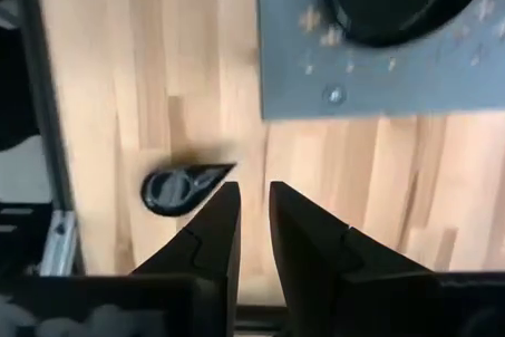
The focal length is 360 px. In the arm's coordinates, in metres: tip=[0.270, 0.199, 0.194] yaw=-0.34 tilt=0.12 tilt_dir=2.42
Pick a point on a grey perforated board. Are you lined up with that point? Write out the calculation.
Grey perforated board: pixel (503, 58)
Where the gripper would land: (267, 88)
Error right in the picture ≈ 0.089 m
Error up in the picture ≈ 0.038 m
Picture right, in the arm's axes = (cos(yaw), sin(yaw)) = (cos(-0.34), sin(-0.34)) = (0.943, -0.333)
Picture up, in the arm's axes = (-sin(yaw), cos(yaw)) = (0.333, 0.943)
Move = error right × picture right + error up × picture up = 0.089 × (0.943, -0.333) + 0.038 × (0.333, 0.943) = (0.097, 0.006) m
New position = tip + move = (0.270, 0.199) + (0.097, 0.006) = (0.367, 0.205) m
Distance to move = √(0.097² + 0.006²) = 0.097 m
Lined up (within 0.02 m)? 0.097 ≥ 0.02, so no
